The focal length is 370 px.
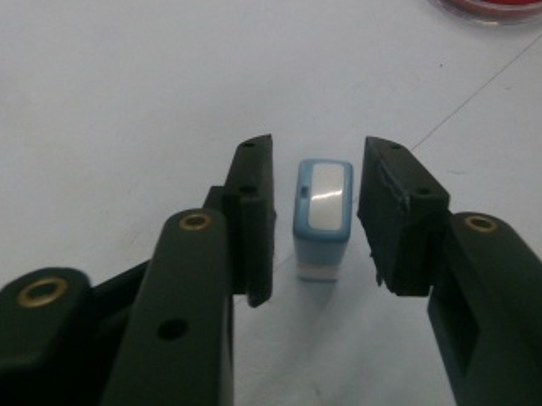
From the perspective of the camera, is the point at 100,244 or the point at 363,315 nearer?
the point at 363,315

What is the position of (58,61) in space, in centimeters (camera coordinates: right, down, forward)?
(-10.9, -7.3, 19.4)

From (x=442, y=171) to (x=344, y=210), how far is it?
0.08 metres

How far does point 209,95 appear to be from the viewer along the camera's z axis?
0.18 m

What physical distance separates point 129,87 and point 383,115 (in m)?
0.12

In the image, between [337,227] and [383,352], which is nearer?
[337,227]

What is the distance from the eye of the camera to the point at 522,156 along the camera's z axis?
14.9cm

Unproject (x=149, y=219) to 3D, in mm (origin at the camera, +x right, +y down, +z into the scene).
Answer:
(-50, 7, 156)

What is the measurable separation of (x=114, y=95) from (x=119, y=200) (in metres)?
0.06

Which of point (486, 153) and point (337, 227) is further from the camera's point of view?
point (486, 153)

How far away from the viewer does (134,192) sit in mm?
162

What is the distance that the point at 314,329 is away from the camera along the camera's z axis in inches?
5.24

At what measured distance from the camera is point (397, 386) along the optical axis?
0.404 feet

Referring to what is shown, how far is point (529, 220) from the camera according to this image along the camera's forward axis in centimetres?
13.9

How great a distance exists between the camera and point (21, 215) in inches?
6.46

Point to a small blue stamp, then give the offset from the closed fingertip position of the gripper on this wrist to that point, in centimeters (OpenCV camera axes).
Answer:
(320, 213), offset (0.1, 0.7, -1.8)

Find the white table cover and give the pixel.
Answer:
(88,102)

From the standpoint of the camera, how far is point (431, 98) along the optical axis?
16.4 cm

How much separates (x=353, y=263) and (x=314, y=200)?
0.194 feet
